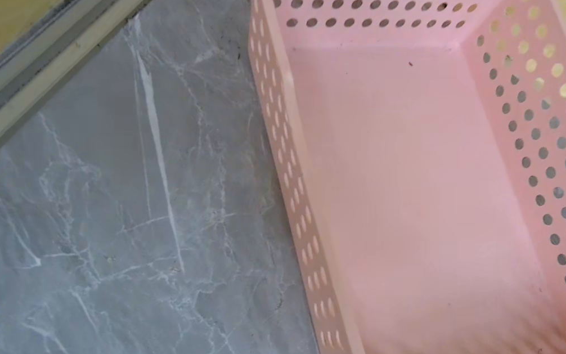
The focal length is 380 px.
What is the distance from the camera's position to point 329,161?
0.27 meters

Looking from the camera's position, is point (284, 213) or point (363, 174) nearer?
point (284, 213)

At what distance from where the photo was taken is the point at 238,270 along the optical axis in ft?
0.75

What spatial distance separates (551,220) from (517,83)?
0.10 m

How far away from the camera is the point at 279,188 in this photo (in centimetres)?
25.3

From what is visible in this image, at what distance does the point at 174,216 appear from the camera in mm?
234

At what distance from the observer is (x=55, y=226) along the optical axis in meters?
0.22

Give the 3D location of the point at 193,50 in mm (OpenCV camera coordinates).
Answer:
(-58, -78, 278)

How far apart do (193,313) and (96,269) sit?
56mm

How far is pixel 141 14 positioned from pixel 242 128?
0.313 feet

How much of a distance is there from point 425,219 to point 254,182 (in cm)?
12.7

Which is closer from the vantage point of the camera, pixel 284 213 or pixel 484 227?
pixel 284 213

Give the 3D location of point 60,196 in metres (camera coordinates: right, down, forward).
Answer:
(-0.120, 0.012, 0.227)

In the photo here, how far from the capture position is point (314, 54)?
0.30 m

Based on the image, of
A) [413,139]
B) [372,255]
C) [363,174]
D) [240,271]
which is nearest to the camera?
[240,271]

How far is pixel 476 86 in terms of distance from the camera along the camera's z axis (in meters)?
0.32

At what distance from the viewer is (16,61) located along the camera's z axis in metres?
0.28

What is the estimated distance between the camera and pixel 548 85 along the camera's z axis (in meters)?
0.26

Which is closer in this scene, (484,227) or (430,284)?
(430,284)

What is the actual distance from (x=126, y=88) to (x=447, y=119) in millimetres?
237

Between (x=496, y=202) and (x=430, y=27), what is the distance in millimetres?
145

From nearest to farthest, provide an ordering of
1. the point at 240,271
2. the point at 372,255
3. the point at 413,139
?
the point at 240,271
the point at 372,255
the point at 413,139

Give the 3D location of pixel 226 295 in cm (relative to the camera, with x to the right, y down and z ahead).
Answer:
(-3.2, 6.6, 22.2)
